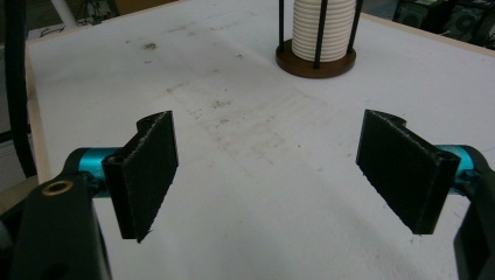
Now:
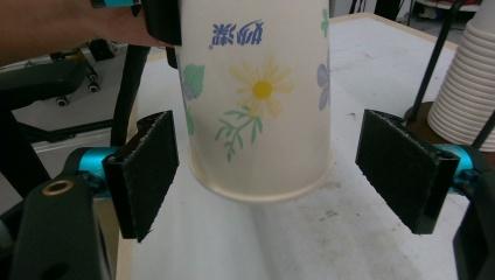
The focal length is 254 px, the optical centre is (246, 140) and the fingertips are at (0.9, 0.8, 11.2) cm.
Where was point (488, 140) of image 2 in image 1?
[323, 52]
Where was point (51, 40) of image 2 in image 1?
out of view
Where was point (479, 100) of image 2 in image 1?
[311, 22]
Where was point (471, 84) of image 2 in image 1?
[305, 11]
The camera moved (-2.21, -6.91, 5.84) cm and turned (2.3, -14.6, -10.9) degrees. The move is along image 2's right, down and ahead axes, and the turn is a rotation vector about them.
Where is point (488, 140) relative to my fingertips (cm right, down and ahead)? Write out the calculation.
In image 1: (323, 52)
Lens distortion: small
With the camera's turn undone = (323, 52) rotated by (-2.3, 14.6, 10.9) degrees = (417, 77)
Disparity in x = 417 − 488 = -71 px
Pixels from centre = 417 − 246 = 171 px
Depth = (focal length × move right − pixels from centre × move ahead) ÷ disparity = (254 × (-2.21) − 171 × 5.84) ÷ (-71) = (-561.34 − 998.64) ÷ (-71) = -1559.98 ÷ (-71) = 22.0 cm
Right of the camera ≈ 21.2 cm
Down from the camera ≈ 0.0 cm
Offset = (right, down, depth) − fingertips = (21.2, 0.0, 22.0) − (0.9, 0.8, 11.2) = (20.3, -0.8, 10.8) cm
Between the fingers? no
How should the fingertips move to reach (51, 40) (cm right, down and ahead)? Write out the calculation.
In image 1: out of view, so can't triangulate
Depth by eye ≈ 23.9 cm
Right of the camera ≈ -18.5 cm
Down from the camera ≈ -9.6 cm
Offset = (right, down, depth) − fingertips = (-18.5, -9.6, 23.9) − (0.9, 0.8, 11.2) = (-19.4, -10.4, 12.7) cm
Between the fingers? no
